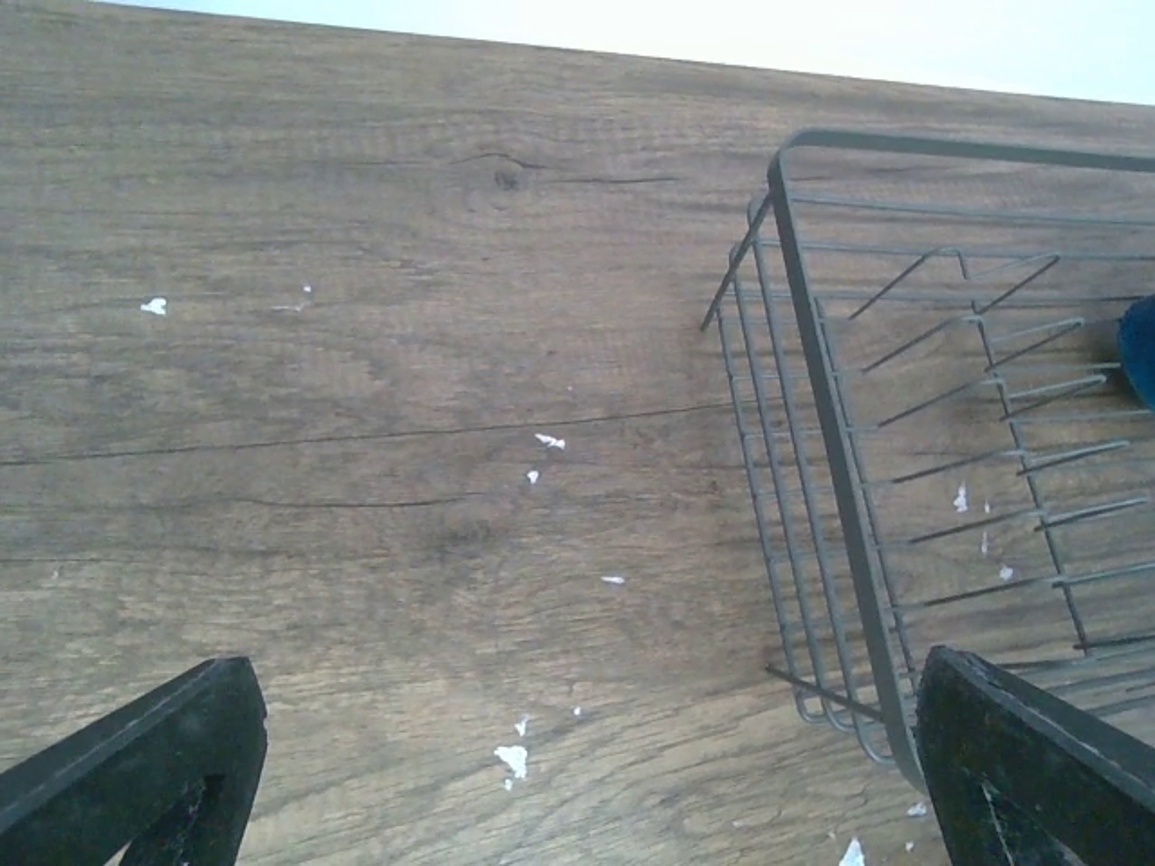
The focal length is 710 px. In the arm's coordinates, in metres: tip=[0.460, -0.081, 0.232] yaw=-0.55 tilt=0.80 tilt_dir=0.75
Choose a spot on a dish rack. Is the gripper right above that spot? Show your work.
Dish rack: pixel (924, 296)
Spot straight below the gripper: (453, 688)
Gap right in the image ~ 0.268 m
Gap up in the image ~ 0.217 m
Image right, in the arm's axes = (cos(yaw), sin(yaw)) = (cos(-0.55), sin(-0.55)) = (0.853, -0.523)
Image up, in the arm's axes = (-sin(yaw), cos(yaw)) = (0.523, 0.853)
Move = gap right * image right + gap up * image up = 0.268 * (0.853, -0.523) + 0.217 * (0.523, 0.853) = (0.342, 0.045) m
Goal = tip + move = (0.460, -0.081) + (0.342, 0.045) = (0.802, -0.036) m
Distance to move = sqrt(0.342**2 + 0.045**2) = 0.345 m
Lined up (within 0.02 m)? 0.345 >= 0.02, so no
